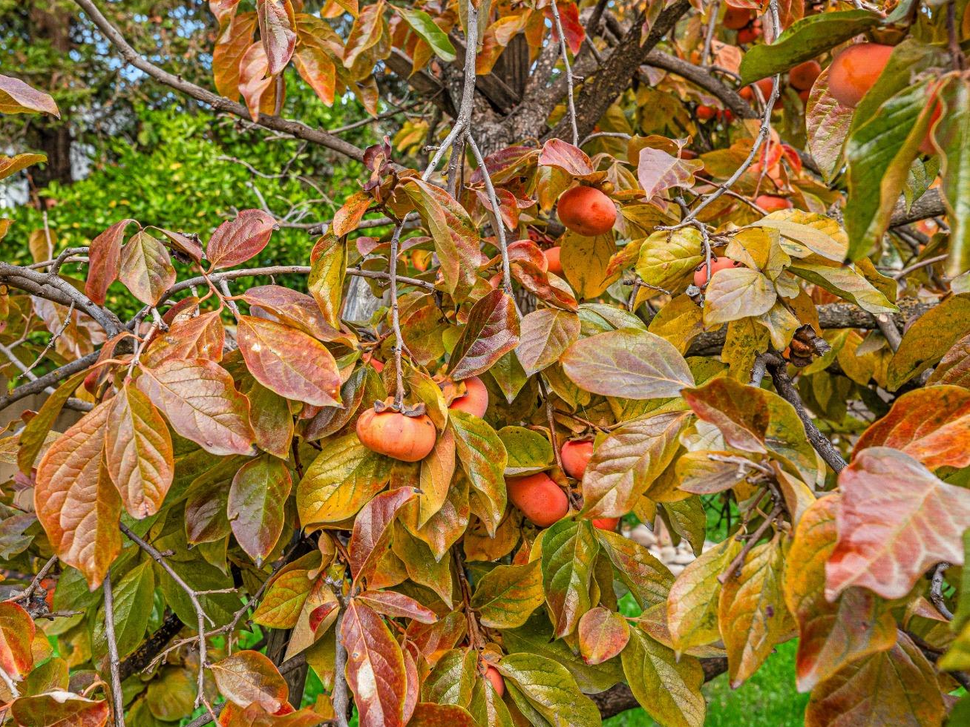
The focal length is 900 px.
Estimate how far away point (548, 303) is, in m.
0.866
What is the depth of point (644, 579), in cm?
82.8
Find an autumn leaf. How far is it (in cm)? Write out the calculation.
Position in the image: (827, 618)
Edges: (809, 507), (842, 665)
Size in pixels = √((842 − 809)² + (665 − 507)²) = 161 px
Real size ≈ 9.6 cm
Depth = focal length × real size / size in pixels = 900 × 9.6 / 161 = 53.7 cm
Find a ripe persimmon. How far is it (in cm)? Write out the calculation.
Position in the image: (395, 433)
Edges: (355, 424), (436, 442)
Size in pixels = √((436 − 355)² + (442 − 424)²) = 83 px
Real size ≈ 6.8 cm
Depth = focal length × real size / size in pixels = 900 × 6.8 / 83 = 73.7 cm
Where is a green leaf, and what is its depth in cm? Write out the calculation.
Position in the image: (881, 165)
Edges: (850, 257), (919, 83)
Size in pixels = √((919 − 850)² + (257 − 83)²) = 187 px
Real size ≈ 10.9 cm
Depth = focal length × real size / size in pixels = 900 × 10.9 / 187 = 52.5 cm
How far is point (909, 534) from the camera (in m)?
0.505
